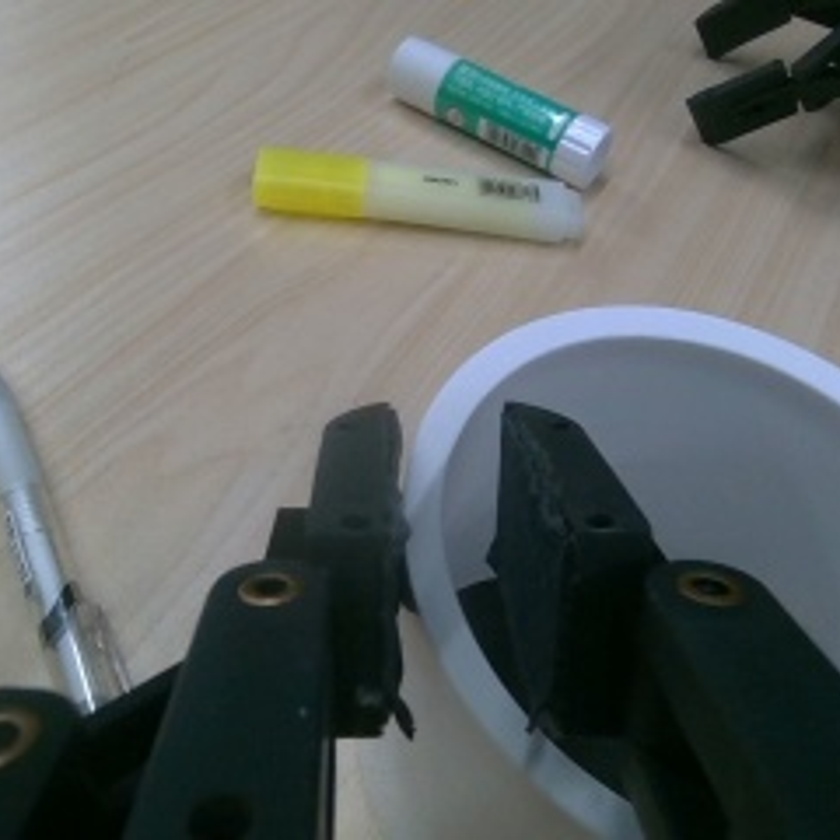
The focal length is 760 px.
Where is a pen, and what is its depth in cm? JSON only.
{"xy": [71, 621], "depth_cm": 17.4}
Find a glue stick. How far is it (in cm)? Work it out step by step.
Pixel: (558, 138)
Edge pixels: (393, 64), (603, 160)
Apparent span = √((603 - 393)² + (160 - 64)²) = 231 px
True span ≈ 9.9 cm
Distance = focal length · true span / apparent span = 760 · 9.9 / 231 = 32.6 cm
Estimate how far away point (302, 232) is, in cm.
27.7
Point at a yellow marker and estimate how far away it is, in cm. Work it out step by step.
Pixel: (309, 183)
Edge pixels: (255, 176), (582, 215)
Apparent span = √((582 - 255)² + (215 - 176)²) = 329 px
True span ≈ 12.0 cm
Distance = focal length · true span / apparent span = 760 · 12.0 / 329 = 27.7 cm
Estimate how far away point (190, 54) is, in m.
0.343
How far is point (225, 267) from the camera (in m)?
0.262
